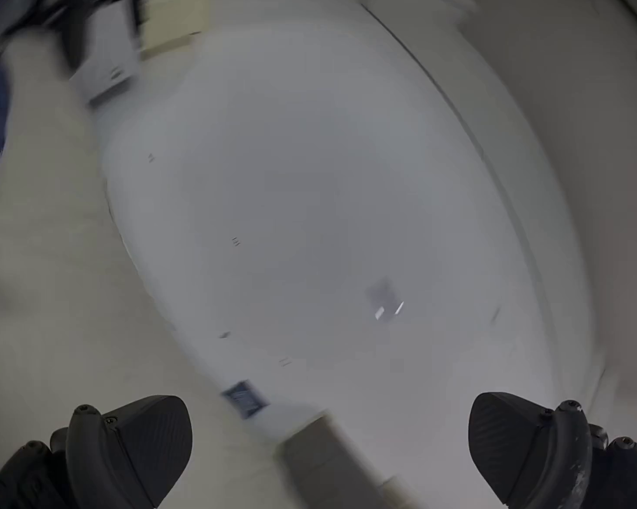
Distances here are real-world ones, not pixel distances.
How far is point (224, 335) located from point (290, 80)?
61.09 inches

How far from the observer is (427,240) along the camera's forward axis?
1.466 m

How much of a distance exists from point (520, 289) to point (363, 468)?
6.962 ft

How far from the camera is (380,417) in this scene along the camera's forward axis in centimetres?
119.2

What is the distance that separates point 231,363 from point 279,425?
403 mm

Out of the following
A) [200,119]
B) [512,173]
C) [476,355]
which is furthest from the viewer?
[512,173]

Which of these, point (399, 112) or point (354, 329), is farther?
point (399, 112)

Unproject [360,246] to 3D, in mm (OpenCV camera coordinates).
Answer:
(226, -47, 1321)

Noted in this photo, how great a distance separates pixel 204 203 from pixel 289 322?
2.326 ft

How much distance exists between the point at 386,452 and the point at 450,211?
5.494 ft

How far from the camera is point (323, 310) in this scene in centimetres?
120.8

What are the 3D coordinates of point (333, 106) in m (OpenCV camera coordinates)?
(0.085, -0.949, 1.417)

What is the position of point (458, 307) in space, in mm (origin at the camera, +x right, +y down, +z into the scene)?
(945, 344, 1473)

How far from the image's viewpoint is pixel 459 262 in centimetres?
152.6

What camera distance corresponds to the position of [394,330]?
51.31 inches

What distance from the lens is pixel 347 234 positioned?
1.307 meters

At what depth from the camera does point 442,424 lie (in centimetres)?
130.3

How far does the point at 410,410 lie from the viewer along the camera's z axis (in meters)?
1.252

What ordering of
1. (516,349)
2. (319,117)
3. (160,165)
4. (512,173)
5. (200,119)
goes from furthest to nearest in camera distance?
(512,173), (516,349), (319,117), (200,119), (160,165)

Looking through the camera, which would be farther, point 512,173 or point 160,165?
point 512,173

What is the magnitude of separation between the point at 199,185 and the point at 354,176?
842 millimetres

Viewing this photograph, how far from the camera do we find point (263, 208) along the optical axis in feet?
3.930

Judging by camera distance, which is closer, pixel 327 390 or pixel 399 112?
pixel 327 390
